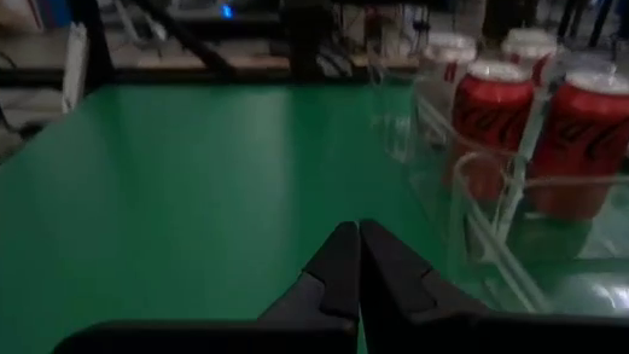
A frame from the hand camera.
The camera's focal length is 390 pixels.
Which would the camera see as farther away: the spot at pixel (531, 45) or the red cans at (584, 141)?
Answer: the spot at pixel (531, 45)
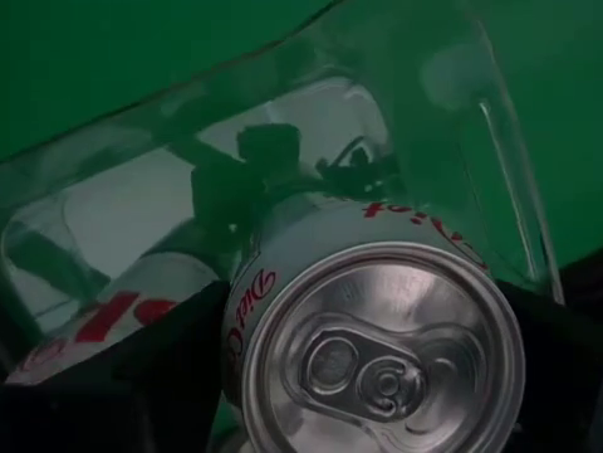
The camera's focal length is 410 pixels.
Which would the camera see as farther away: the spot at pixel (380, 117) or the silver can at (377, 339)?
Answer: the spot at pixel (380, 117)
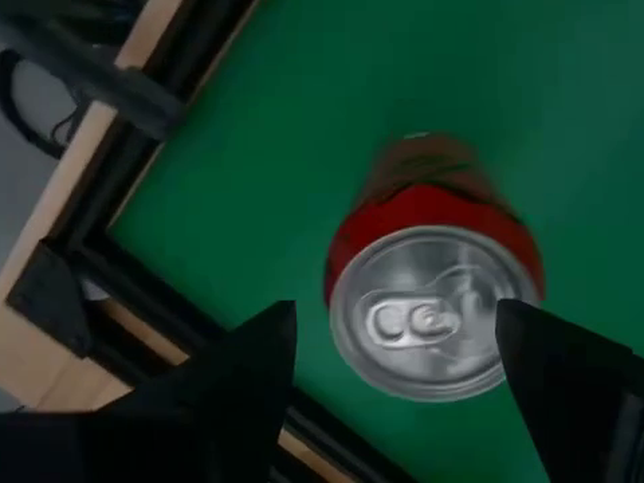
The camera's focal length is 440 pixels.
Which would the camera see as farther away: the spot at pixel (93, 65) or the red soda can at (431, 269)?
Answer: the spot at pixel (93, 65)
